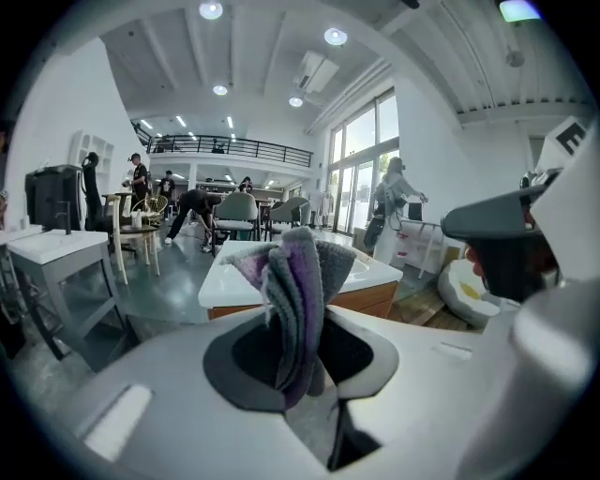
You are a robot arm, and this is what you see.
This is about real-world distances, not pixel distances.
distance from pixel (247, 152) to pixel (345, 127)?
4.00 m.
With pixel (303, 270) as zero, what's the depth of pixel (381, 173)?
3.27 m.
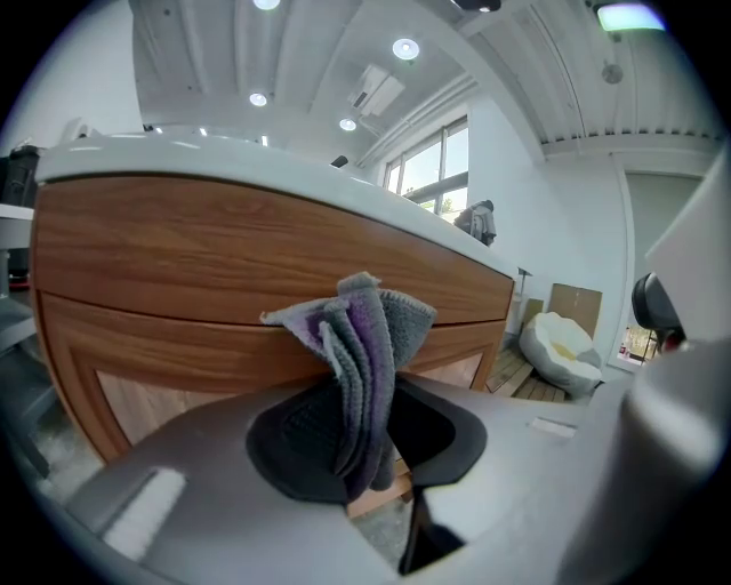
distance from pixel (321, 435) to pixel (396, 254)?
0.12 m.
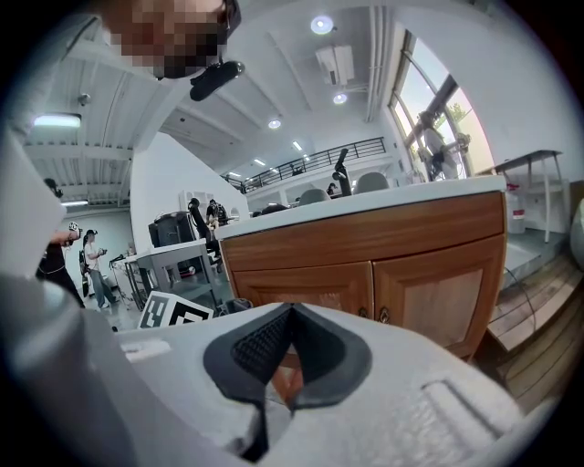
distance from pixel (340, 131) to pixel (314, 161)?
1.78 m.
